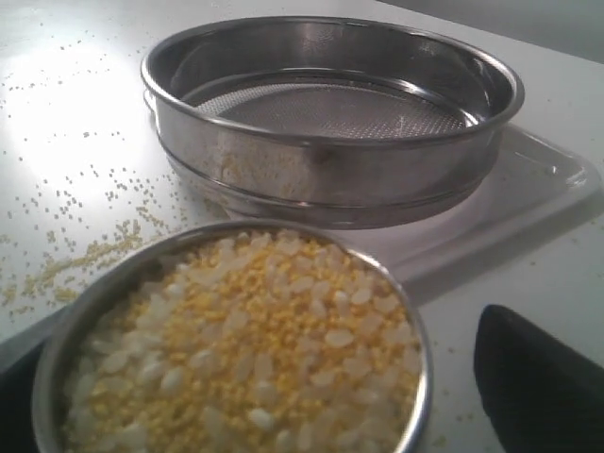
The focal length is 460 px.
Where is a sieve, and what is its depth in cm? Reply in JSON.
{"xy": [324, 122], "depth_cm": 33.9}
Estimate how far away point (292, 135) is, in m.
0.19
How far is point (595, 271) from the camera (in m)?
0.22
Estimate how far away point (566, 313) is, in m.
0.20
